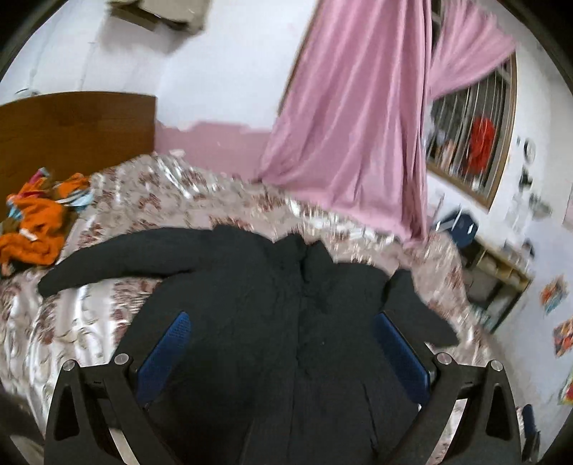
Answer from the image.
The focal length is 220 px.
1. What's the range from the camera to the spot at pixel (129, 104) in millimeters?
about 828 mm
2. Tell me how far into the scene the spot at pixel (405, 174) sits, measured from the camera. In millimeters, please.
about 1116 mm
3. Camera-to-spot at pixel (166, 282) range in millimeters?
about 367 mm
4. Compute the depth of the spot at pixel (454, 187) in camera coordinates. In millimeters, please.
about 1188 mm
